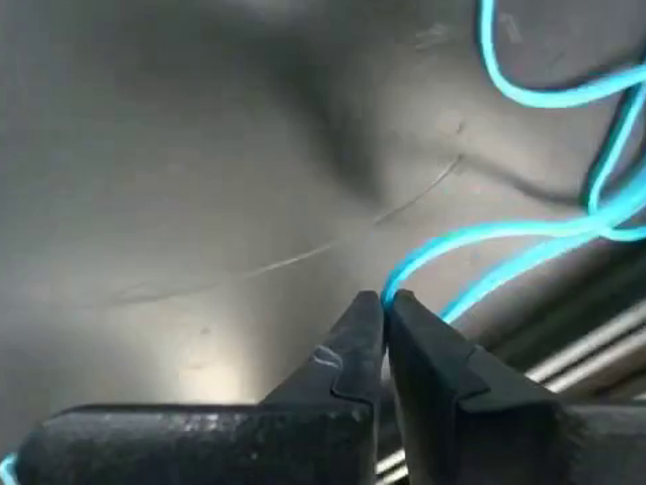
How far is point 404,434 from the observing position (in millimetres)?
86

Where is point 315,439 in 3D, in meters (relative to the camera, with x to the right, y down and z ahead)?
(-0.001, 0.015, 0.034)

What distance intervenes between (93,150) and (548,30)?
129 mm

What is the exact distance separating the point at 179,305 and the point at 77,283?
3.6 centimetres

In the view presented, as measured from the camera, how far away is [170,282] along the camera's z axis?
0.539ft

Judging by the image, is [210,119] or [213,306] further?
[213,306]

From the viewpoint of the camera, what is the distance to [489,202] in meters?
0.15

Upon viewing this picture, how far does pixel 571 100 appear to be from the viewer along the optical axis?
0.403ft

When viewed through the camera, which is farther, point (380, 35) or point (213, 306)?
point (213, 306)

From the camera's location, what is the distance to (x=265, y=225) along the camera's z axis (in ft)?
0.49

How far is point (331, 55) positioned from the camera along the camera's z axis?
0.11m

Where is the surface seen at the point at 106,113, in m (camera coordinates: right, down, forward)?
(-0.058, -0.035, 0.122)

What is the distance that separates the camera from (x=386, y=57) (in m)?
0.11

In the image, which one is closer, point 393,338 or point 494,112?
point 393,338

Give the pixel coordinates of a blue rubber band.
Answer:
(532, 253)

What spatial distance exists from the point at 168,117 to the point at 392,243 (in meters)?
0.08

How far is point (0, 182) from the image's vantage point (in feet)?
0.44

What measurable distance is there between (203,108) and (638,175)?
141mm
